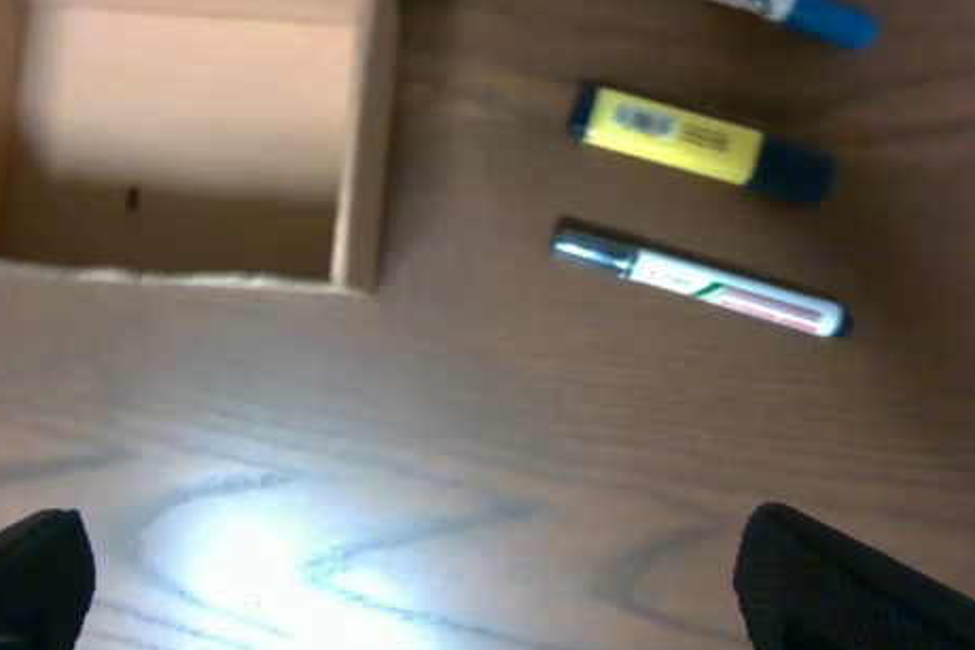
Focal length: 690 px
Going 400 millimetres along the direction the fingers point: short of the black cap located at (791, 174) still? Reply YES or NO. NO
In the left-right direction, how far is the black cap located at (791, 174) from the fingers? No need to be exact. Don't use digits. right one hundred sixty-eight millimetres
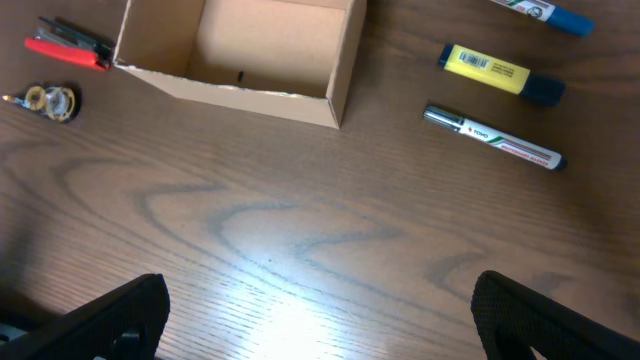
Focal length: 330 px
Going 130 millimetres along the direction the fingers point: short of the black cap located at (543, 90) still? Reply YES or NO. YES
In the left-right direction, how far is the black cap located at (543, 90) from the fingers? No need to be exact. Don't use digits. right two hundred eleven millimetres
